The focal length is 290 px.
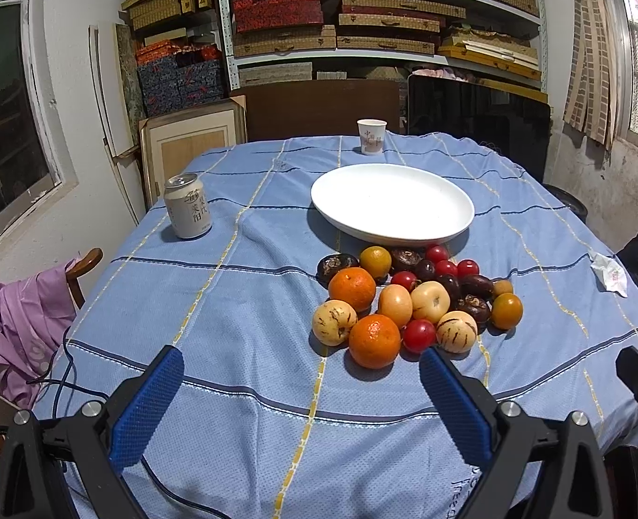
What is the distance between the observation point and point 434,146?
2.399 ft

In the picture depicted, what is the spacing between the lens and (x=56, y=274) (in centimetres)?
47.1

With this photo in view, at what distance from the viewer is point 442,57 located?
46.88 inches

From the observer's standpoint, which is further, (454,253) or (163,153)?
(163,153)

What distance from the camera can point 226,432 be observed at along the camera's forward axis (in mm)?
185

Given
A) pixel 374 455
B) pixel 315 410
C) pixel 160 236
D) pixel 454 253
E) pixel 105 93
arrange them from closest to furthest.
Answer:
pixel 374 455 < pixel 315 410 < pixel 454 253 < pixel 160 236 < pixel 105 93

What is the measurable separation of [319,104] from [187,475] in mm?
1550

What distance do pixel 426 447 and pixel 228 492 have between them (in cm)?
14.6

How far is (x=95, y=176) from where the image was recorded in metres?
1.096

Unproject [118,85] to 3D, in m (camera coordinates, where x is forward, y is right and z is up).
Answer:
(1.095, -1.092, 0.994)

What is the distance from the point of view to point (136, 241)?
0.407 meters

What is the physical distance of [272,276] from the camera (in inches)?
13.32

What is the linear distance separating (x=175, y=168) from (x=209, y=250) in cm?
132.8

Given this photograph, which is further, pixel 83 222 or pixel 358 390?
pixel 83 222

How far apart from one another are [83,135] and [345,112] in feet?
4.458

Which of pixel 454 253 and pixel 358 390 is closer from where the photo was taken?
pixel 358 390

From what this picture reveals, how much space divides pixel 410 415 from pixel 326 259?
0.637 ft

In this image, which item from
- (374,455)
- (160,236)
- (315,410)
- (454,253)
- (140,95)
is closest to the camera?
(374,455)

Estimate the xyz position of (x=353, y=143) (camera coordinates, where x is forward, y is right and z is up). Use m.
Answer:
(0.764, 0.101, 0.327)

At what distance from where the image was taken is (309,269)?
344 millimetres

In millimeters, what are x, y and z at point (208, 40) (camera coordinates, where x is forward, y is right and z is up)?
(1492, -745, 1568)

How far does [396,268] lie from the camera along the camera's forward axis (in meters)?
0.327

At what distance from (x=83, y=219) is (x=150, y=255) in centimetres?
111.6
